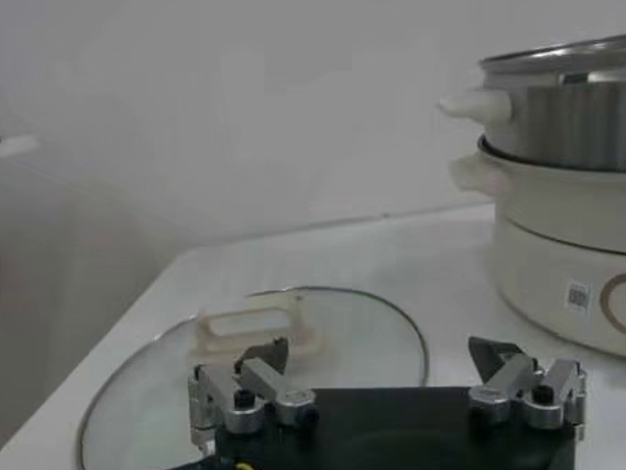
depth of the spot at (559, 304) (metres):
0.33
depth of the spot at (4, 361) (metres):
0.84
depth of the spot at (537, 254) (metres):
0.34
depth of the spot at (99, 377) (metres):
0.44
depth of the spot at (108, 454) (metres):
0.33
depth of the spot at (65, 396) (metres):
0.42
